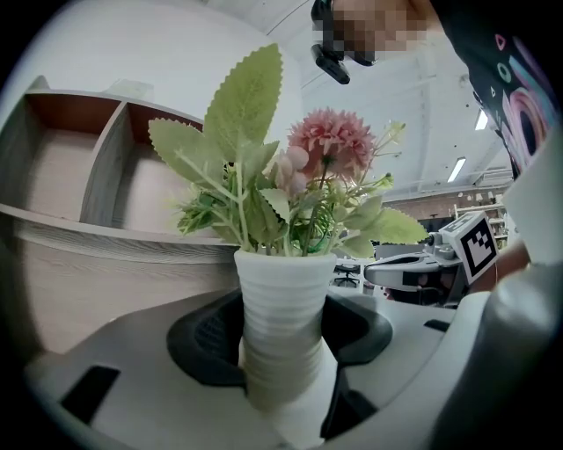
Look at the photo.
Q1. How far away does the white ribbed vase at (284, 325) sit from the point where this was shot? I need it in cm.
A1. 6.2

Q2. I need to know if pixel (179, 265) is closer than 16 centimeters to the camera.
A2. No

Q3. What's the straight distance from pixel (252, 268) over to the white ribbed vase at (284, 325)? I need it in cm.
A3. 3.7

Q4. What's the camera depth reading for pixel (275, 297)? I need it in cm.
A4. 6.2

